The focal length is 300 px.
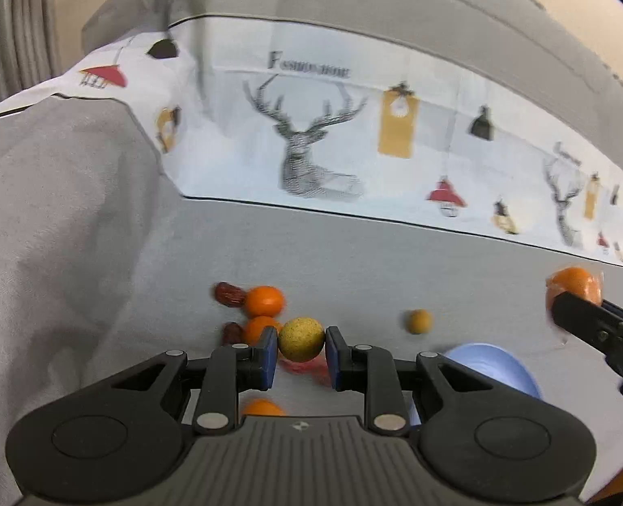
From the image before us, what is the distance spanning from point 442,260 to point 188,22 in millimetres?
539

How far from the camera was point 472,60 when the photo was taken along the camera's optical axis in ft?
1.306

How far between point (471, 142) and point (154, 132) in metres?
0.510

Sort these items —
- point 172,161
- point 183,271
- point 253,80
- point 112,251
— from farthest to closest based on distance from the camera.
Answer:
point 253,80 > point 172,161 > point 183,271 > point 112,251

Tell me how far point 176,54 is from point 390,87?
0.348 m

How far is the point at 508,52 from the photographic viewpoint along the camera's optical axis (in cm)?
38.1

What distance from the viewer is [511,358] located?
0.942 ft

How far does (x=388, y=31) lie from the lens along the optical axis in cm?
37.7

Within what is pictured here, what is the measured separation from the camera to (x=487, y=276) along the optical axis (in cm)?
40.0

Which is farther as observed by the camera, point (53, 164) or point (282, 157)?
point (282, 157)

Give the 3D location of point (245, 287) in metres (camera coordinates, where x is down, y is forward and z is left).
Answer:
(0.037, 0.317, 0.071)

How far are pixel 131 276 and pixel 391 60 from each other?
48.7 centimetres

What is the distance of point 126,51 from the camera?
29.9 cm

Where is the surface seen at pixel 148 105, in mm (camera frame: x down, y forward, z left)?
(-175, 284, 190)

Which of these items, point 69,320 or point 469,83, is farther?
point 469,83

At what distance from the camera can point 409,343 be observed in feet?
1.028

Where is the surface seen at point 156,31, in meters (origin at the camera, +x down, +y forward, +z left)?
(-0.386, 0.360, 0.262)

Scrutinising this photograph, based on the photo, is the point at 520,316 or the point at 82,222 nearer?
the point at 82,222

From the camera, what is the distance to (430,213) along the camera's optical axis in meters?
0.456

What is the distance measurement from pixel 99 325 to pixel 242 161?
1.001ft

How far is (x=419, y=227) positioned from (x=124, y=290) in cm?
40.3

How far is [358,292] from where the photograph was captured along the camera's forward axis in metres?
0.343

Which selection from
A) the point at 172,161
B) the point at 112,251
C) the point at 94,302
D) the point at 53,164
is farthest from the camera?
the point at 172,161
